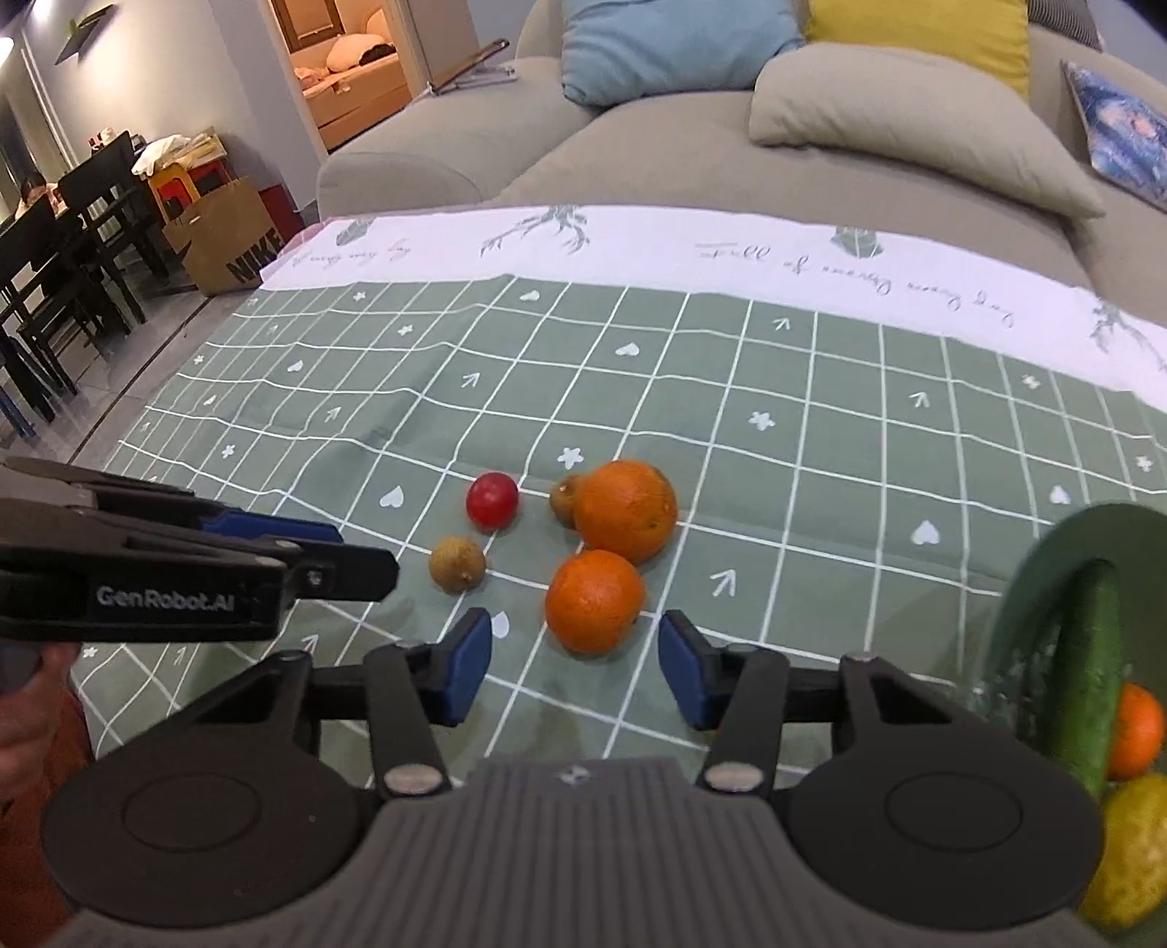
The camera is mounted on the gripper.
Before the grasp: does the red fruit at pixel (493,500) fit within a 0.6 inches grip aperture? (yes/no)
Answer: No
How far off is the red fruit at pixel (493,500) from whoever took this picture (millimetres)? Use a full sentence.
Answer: From the viewpoint of this photo, the red fruit at pixel (493,500) is 267 millimetres away.
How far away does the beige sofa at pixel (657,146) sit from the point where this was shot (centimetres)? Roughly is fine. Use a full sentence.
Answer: In this image, the depth of the beige sofa at pixel (657,146) is roughly 57 centimetres.
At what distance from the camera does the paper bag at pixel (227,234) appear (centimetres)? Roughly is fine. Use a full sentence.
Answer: The depth of the paper bag at pixel (227,234) is 140 centimetres.
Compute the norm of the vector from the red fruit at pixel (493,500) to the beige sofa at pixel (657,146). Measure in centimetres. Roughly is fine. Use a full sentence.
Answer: The distance of the red fruit at pixel (493,500) from the beige sofa at pixel (657,146) is about 54 centimetres.
